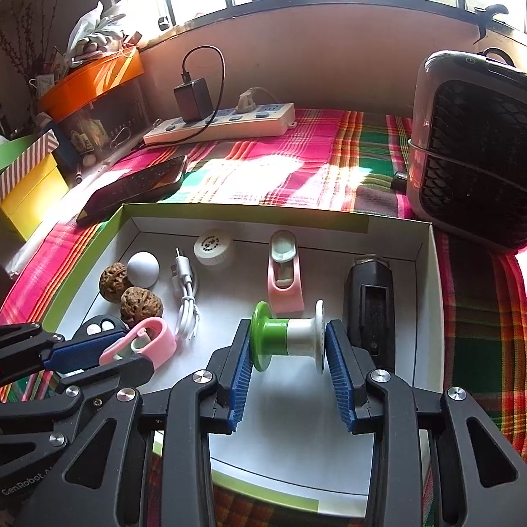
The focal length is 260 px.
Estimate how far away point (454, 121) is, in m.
0.11
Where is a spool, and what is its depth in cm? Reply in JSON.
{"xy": [272, 335], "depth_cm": 10.6}
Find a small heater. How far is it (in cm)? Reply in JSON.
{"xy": [492, 141], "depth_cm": 10.2}
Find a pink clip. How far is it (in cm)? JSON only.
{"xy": [284, 280], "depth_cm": 14.1}
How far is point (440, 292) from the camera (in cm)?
10.4
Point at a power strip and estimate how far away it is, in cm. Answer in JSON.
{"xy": [269, 121], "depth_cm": 29.7}
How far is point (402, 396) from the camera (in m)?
0.07
